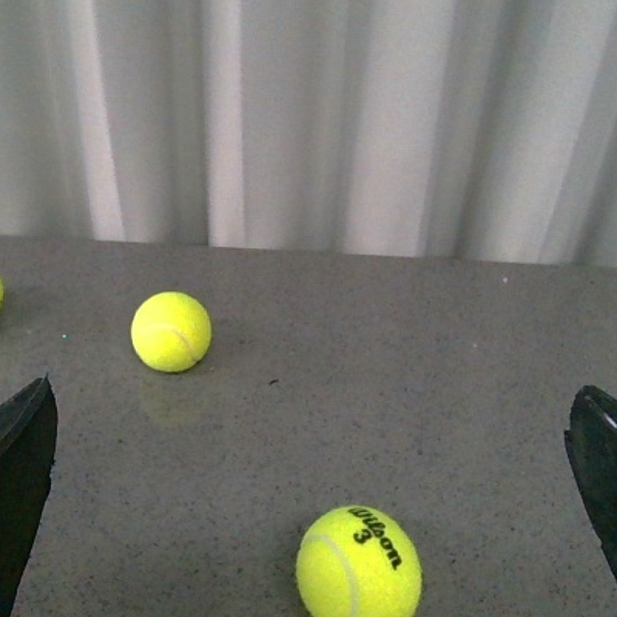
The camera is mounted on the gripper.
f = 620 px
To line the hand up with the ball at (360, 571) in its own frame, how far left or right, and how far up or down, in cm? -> right 4.7 cm, down 22.7 cm
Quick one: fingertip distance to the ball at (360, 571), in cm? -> ~26.0 cm
